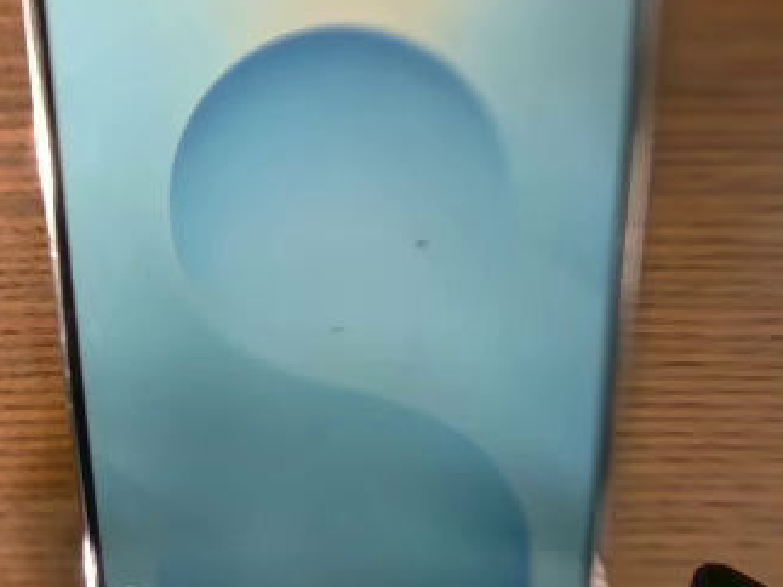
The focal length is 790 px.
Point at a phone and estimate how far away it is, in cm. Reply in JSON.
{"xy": [340, 61], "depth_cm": 9.1}
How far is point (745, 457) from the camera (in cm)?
11.2
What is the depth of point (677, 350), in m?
0.108
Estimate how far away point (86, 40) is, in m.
0.091
